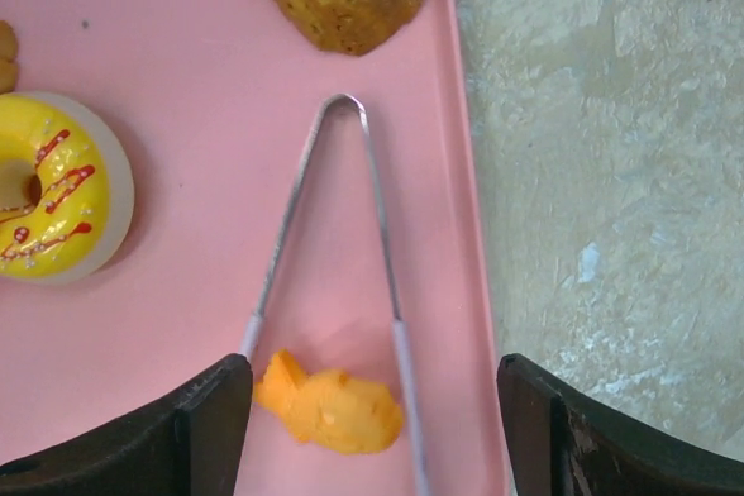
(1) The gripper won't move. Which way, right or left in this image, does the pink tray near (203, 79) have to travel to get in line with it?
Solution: right
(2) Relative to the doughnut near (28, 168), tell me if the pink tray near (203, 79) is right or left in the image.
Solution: right
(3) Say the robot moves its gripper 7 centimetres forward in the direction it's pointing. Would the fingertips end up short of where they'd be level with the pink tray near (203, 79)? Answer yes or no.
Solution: yes
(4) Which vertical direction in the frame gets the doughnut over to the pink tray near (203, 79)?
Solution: up
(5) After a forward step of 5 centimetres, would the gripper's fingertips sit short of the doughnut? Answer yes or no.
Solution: yes
